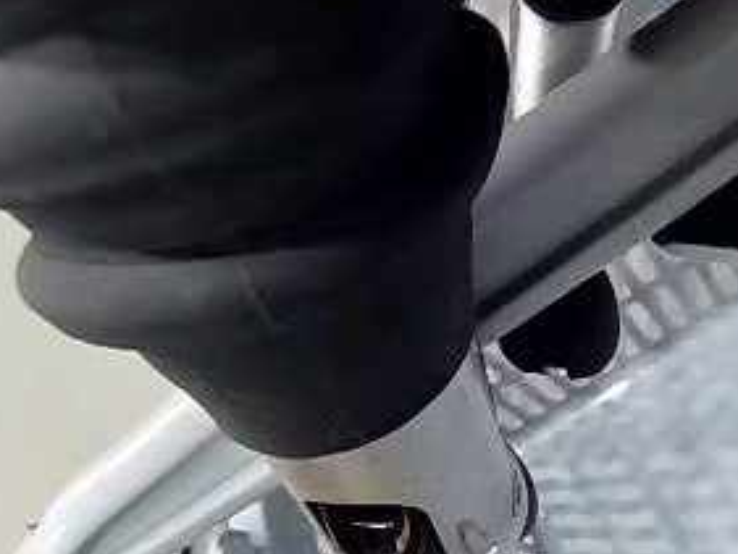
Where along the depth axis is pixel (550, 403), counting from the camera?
40.0 cm

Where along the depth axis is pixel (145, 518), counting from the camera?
9.9 cm

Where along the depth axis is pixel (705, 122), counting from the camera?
8.0 cm

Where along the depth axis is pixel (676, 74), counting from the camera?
8.1 cm

